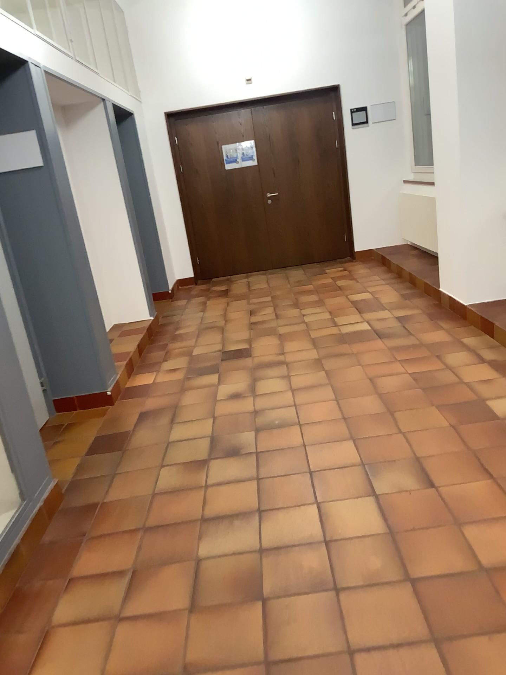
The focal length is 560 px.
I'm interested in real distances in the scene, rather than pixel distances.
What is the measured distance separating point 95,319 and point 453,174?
9.27 ft

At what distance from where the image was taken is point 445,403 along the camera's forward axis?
3.06 m

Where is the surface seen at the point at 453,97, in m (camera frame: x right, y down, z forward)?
(1.46, -1.69, 4.07)

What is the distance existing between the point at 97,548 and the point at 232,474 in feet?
2.29

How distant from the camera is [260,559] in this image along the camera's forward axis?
2078 mm

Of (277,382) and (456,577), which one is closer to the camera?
(456,577)

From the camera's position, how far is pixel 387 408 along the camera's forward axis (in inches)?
122

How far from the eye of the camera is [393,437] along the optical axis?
279 cm

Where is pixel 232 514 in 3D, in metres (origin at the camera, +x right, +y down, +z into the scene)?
(-0.08, 0.78, 2.38)

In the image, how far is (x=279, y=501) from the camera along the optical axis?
2422 millimetres

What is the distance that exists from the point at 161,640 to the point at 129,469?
3.92 feet

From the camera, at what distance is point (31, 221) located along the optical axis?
137 inches

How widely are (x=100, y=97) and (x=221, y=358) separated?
7.86 ft

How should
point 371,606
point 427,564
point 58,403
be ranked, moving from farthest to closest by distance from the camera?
point 58,403
point 427,564
point 371,606

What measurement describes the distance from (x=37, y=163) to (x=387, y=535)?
2.84m

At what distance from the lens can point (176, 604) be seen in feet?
6.29

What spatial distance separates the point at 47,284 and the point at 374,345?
230cm

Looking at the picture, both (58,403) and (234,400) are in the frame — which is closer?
(234,400)

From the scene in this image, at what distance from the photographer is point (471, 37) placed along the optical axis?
3.93m

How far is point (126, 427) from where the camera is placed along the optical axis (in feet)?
11.1

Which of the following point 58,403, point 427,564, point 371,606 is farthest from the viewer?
point 58,403

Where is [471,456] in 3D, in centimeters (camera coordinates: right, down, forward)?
(99, 57, 252)

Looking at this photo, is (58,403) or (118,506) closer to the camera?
(118,506)
